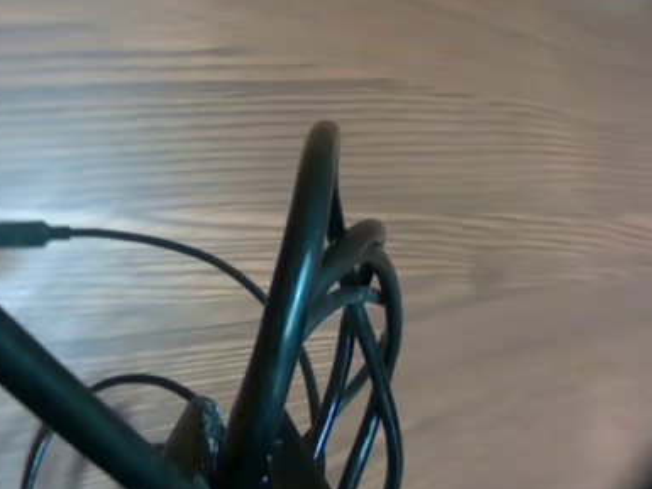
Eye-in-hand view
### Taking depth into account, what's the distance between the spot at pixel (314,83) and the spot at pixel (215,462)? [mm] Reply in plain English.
~383 mm

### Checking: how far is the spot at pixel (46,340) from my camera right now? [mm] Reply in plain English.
Its depth is about 275 mm.

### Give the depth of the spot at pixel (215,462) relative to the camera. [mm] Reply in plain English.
78 mm from the camera.

